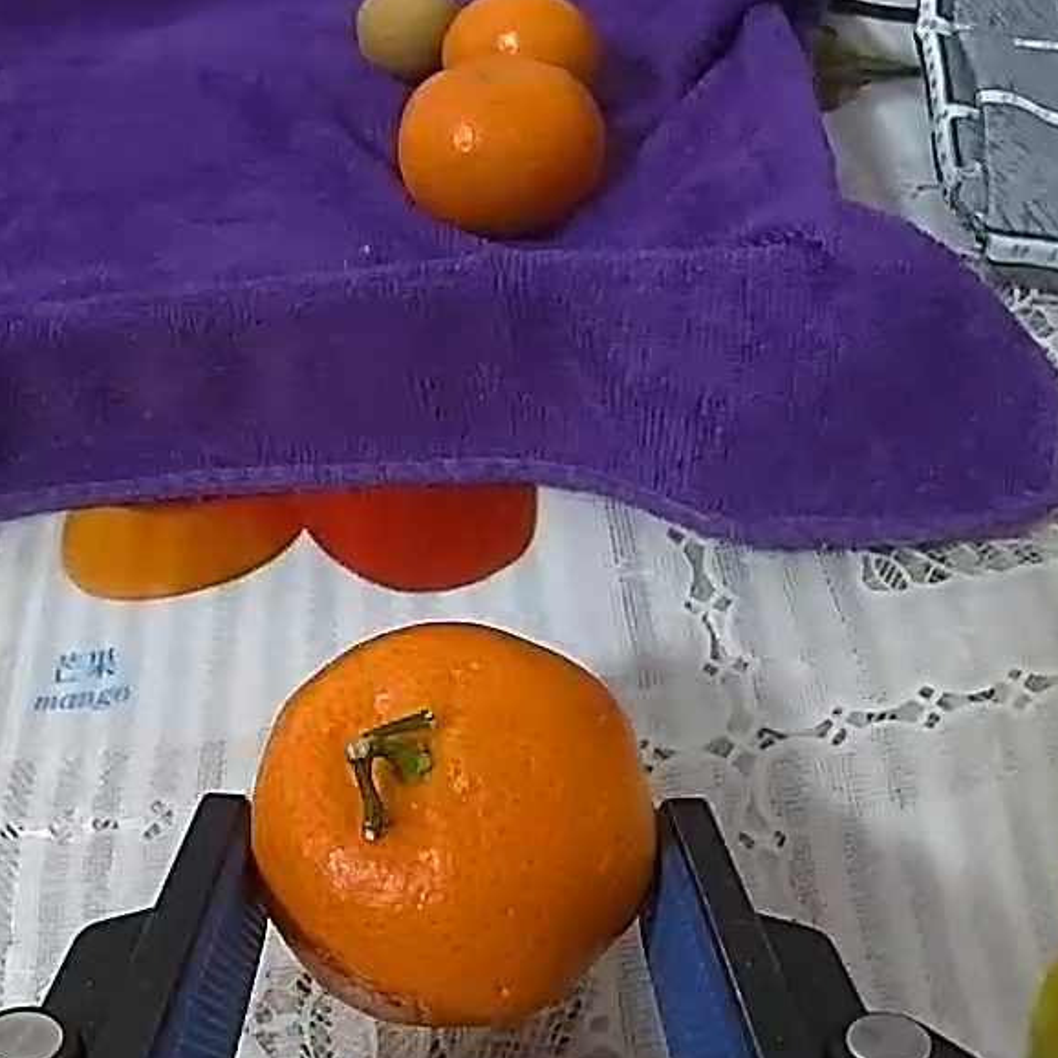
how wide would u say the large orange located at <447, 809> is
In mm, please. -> about 38 millimeters
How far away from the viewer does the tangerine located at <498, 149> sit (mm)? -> about 202 millimeters
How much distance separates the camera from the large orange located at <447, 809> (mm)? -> about 97 millimeters
